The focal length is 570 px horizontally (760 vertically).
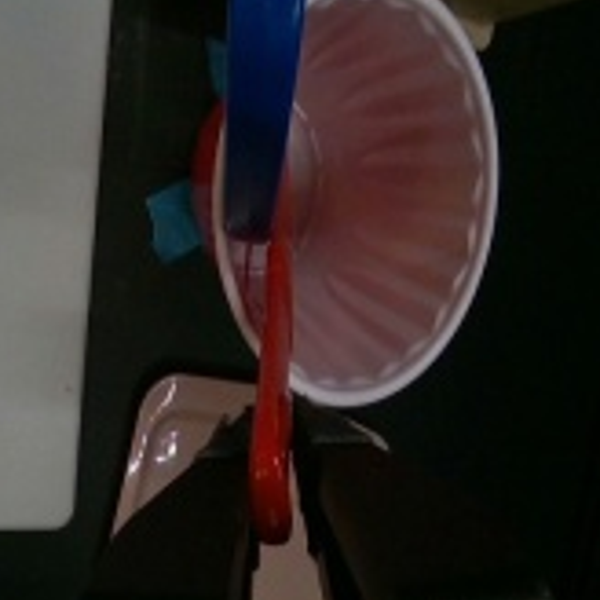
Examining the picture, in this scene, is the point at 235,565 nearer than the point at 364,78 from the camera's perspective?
Yes

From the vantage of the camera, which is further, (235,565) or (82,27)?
(82,27)

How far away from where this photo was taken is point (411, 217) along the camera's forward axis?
22.7 cm

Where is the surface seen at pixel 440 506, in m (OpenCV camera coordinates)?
(0.022, 0.024, 0.089)

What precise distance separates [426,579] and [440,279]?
5.74 inches

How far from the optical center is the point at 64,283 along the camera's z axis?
0.795ft

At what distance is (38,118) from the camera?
0.757ft

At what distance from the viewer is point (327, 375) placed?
0.188m

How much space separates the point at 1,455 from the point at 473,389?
0.869 feet

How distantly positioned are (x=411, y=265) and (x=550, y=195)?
0.181 meters

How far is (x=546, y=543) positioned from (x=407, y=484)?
35.9 centimetres

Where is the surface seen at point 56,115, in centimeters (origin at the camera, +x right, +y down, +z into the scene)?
(-10.1, -5.7, 23.4)

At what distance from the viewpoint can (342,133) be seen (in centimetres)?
25.2

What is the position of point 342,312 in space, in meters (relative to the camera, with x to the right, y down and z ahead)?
(0.016, 0.004, 0.229)

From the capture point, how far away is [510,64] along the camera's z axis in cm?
33.6

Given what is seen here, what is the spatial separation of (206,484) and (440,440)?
0.274 meters

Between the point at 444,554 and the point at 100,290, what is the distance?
206 mm

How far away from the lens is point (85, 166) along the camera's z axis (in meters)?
0.241

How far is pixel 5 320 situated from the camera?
0.234 metres

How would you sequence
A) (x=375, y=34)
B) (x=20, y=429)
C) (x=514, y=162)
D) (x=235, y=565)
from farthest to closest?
(x=514, y=162) > (x=20, y=429) > (x=375, y=34) > (x=235, y=565)

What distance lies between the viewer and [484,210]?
20.3 centimetres

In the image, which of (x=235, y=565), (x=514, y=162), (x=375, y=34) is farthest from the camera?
(x=514, y=162)

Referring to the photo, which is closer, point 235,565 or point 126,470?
point 235,565
